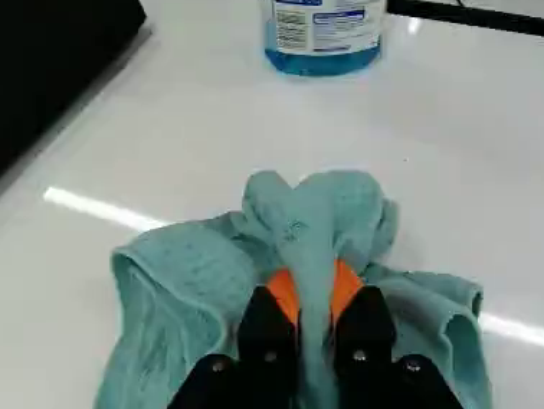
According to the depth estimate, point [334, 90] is 30.7 centimeters from the camera.
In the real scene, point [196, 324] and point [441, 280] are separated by 12.5 centimeters, point to point.
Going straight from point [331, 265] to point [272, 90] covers 21.5 centimeters.
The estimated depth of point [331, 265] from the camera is 14.0 centimeters.
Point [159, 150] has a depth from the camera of 27.5 centimeters.
